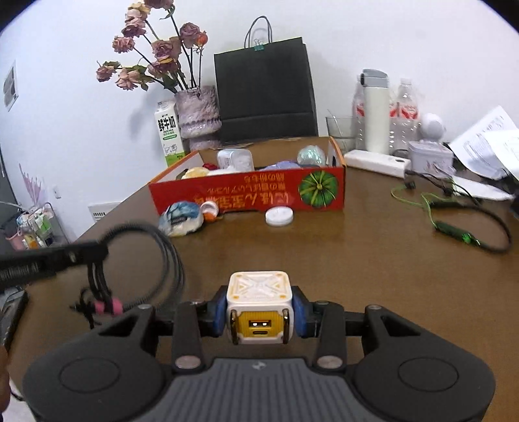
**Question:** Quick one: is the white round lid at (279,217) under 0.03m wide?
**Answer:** No.

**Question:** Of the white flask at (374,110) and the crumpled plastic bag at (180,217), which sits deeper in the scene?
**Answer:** That's the white flask.

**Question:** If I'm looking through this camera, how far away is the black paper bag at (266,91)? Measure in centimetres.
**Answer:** The black paper bag at (266,91) sits about 53cm away.

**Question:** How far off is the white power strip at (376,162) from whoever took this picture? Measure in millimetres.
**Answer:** Looks like 449mm.

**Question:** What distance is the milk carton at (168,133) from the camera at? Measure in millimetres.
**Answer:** 666mm from the camera.

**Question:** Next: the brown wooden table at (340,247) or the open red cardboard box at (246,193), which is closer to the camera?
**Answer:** The brown wooden table sits closer.

